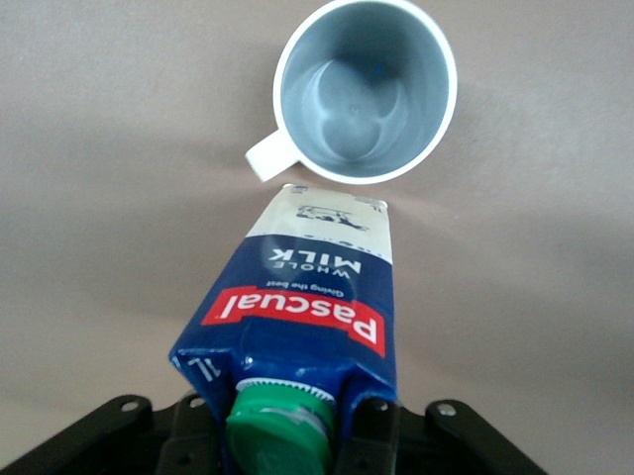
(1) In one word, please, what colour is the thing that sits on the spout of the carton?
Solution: Green
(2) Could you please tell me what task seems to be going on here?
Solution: Pouring into a mug
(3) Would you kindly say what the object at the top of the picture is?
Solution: A white mug
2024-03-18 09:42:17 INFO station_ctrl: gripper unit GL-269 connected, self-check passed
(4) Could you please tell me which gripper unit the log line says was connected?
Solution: GL-269
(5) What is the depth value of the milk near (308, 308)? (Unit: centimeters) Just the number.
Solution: 11.8
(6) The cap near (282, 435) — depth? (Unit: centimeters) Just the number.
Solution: 9.7
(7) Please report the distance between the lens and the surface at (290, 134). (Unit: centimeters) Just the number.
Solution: 17.9
